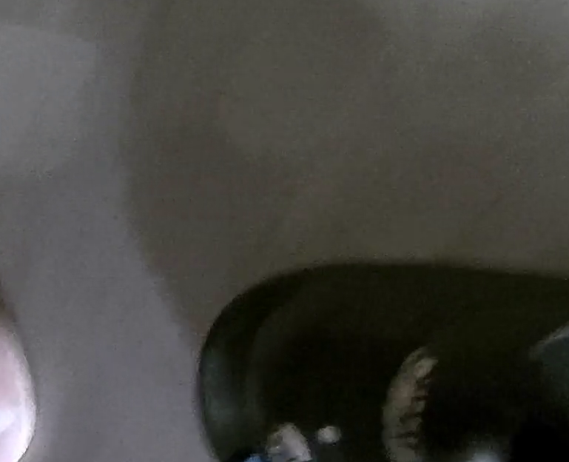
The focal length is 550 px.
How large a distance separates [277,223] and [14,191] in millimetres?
216

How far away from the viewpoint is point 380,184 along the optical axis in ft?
0.620

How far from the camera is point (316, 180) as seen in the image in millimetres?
203

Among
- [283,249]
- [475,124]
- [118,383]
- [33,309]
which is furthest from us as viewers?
[33,309]

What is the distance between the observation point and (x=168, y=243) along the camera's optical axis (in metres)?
0.249

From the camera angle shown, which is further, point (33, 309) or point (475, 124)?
point (33, 309)

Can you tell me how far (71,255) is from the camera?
0.297 metres

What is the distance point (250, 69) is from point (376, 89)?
0.190 ft

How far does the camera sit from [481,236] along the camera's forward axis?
0.169m

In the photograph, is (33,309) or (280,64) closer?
(280,64)

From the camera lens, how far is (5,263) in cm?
34.2

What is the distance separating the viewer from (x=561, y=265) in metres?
0.154

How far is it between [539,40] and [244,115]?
11.6cm

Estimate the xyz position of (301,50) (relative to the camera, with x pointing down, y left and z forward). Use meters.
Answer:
(-0.070, -0.004, 0.208)

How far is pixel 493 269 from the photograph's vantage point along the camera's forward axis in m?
0.164

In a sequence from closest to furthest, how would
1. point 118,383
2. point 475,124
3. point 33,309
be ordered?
point 475,124 → point 118,383 → point 33,309

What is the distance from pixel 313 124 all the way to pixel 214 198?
55 millimetres

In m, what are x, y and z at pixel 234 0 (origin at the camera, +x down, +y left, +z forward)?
(-0.101, 0.026, 0.229)

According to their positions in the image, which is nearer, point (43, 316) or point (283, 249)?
point (283, 249)

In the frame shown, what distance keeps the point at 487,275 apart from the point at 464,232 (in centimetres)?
1.7

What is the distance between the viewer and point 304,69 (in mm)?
207

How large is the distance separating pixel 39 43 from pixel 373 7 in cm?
23.4

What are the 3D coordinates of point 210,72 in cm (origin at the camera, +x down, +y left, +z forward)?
(-6.9, 3.4, 23.3)
